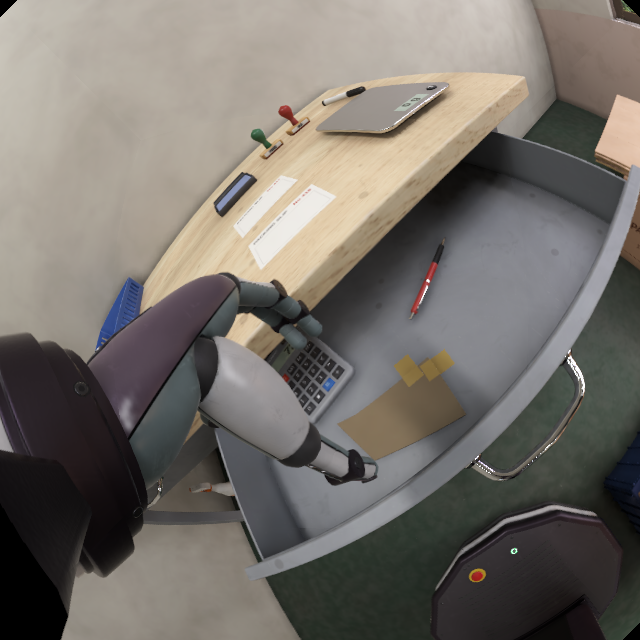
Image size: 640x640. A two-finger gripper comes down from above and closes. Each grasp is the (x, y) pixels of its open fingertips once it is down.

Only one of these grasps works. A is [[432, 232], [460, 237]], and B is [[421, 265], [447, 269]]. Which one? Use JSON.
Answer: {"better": "B", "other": "slips"}

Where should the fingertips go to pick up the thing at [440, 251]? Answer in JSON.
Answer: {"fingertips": [[421, 273], [441, 277]]}

